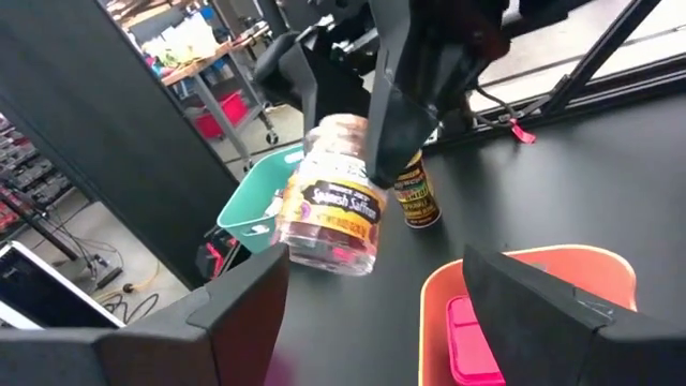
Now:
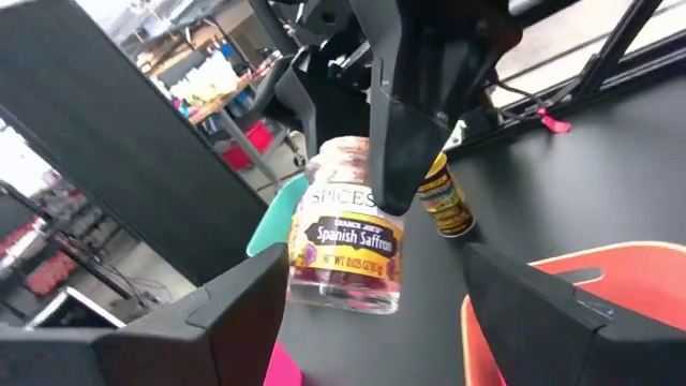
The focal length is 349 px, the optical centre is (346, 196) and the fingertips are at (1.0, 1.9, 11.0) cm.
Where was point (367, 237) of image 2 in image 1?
[356, 203]
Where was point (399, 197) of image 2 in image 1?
[388, 173]
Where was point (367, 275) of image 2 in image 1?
[352, 235]
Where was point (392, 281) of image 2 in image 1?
[372, 244]
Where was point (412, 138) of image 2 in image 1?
[405, 124]
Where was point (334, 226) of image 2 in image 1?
[329, 190]
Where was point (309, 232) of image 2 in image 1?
[305, 192]
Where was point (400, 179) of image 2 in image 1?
[391, 157]
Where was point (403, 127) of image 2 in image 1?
[399, 112]
